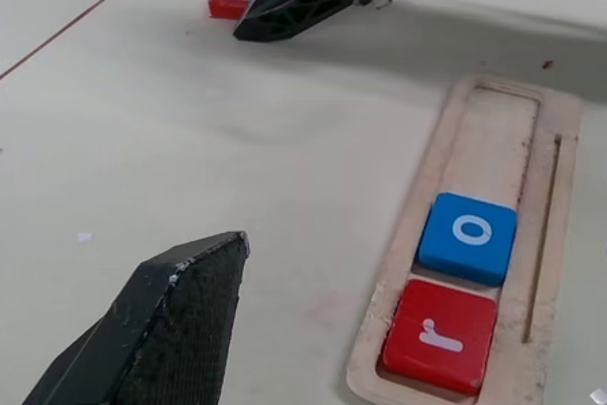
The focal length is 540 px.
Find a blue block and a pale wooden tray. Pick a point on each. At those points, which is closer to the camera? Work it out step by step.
Blue block: pixel (466, 244), depth ≈ 19.1 cm
Pale wooden tray: pixel (503, 146), depth ≈ 23.4 cm
Comparison: 19.1 < 23.4
Closer: blue block
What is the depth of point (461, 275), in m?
0.188
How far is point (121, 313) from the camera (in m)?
0.068
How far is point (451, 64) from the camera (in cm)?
27.5
